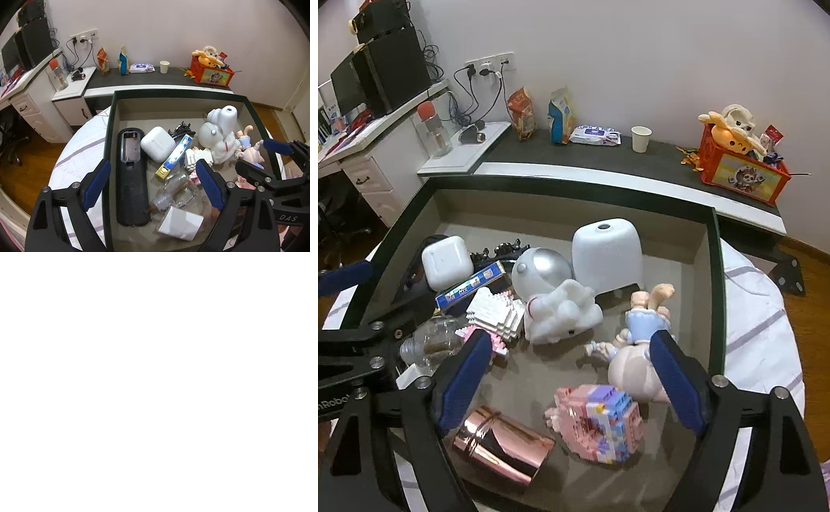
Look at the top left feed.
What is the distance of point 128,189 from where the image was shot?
14.0cm

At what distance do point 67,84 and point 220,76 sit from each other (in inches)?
47.28

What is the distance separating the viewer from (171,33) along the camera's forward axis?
2.297 feet

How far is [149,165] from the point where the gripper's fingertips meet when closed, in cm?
4.7

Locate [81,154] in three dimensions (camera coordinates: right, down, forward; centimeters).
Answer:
(-12.2, 4.5, 17.6)

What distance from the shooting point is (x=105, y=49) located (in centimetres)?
76.5

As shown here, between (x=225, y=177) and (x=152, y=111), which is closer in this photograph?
(x=225, y=177)

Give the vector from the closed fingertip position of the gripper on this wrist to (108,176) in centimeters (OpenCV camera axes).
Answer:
(-4.1, 1.1, -3.2)

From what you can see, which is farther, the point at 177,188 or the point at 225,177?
the point at 225,177

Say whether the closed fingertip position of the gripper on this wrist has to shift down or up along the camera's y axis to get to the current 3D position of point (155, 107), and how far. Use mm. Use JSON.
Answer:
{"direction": "up", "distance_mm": 71}

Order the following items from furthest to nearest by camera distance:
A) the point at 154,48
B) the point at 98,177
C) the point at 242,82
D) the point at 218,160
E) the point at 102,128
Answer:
the point at 242,82
the point at 154,48
the point at 102,128
the point at 218,160
the point at 98,177

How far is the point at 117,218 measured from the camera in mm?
117

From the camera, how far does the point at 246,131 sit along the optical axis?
17.3cm

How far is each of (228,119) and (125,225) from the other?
0.222 meters

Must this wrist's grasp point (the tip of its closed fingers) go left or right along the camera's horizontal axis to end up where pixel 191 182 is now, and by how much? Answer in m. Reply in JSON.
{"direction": "right", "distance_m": 0.052}

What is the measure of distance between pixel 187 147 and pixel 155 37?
91.3 centimetres

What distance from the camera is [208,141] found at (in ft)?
0.532

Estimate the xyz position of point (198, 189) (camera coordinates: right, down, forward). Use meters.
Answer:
(0.064, 0.087, 0.142)

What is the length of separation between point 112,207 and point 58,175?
126 mm

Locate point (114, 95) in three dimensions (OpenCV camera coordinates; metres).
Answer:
(-0.058, -0.051, 0.177)

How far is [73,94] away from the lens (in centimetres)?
67.1

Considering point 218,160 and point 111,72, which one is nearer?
point 218,160

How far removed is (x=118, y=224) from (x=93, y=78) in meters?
0.978

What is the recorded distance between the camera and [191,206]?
0.138 metres

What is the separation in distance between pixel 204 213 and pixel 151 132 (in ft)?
0.481

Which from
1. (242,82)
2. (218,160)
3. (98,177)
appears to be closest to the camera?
(98,177)

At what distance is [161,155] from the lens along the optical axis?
154mm
